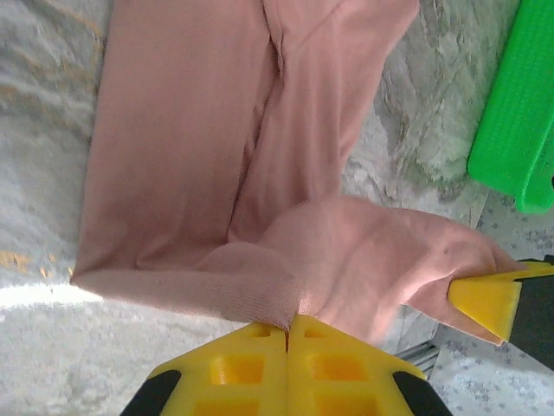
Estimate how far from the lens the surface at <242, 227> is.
It's roughly 270mm from the lens.

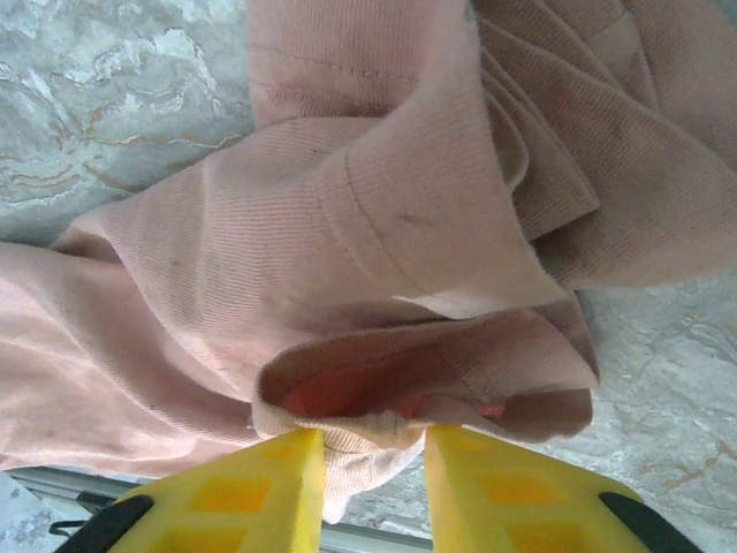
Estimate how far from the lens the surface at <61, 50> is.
It's roughly 129mm from the lens.

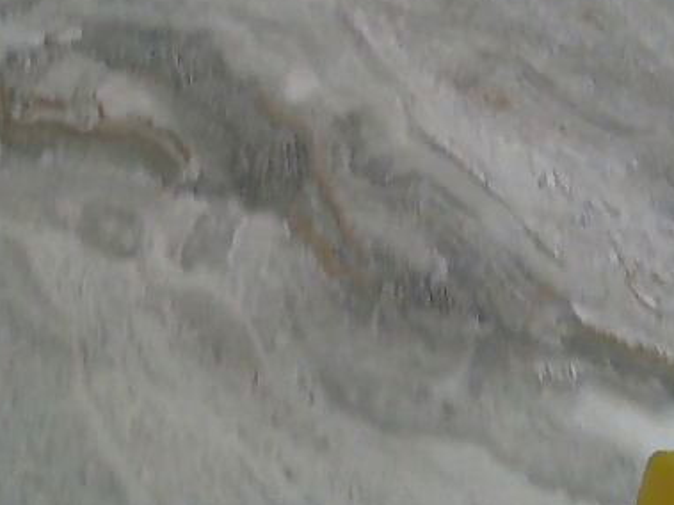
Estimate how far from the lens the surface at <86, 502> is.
It's roughly 150mm from the lens.

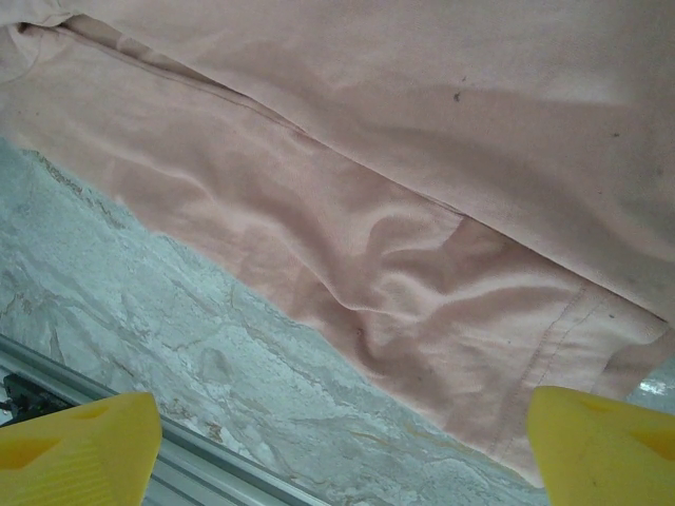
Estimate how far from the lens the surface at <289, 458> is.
It's roughly 289mm from the lens.

